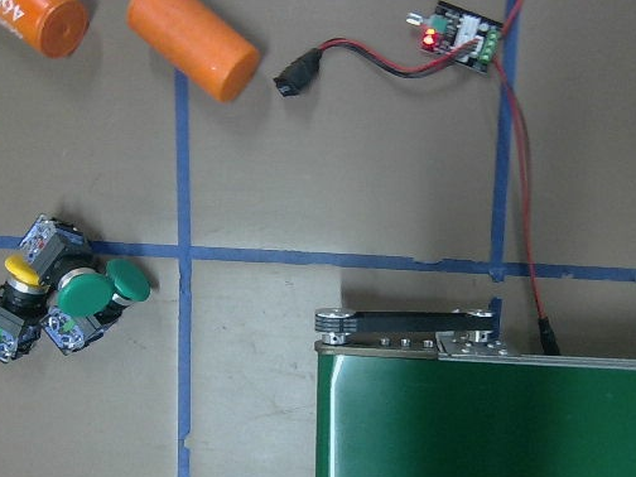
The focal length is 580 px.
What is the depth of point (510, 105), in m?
0.426
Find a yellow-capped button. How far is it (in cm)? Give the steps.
Pixel: (15, 264)
Endpoints: (8, 256), (37, 286)
Span in the image = √((37 − 8)² + (286 − 256)²) = 42 px
Real span ≈ 3.2 cm
Depth = focal length × real span / span in the image = 580 × 3.2 / 42 = 44.2 cm
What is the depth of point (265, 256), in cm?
45.3
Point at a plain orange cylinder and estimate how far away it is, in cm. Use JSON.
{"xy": [184, 30], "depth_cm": 39.1}
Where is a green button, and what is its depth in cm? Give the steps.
Pixel: (131, 283)
Endpoints: (116, 259), (141, 300)
Span in the image = √((141 − 116)² + (300 − 259)²) = 48 px
Real span ≈ 3.6 cm
Depth = focal length × real span / span in the image = 580 × 3.6 / 48 = 43.5 cm
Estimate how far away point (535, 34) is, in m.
0.419
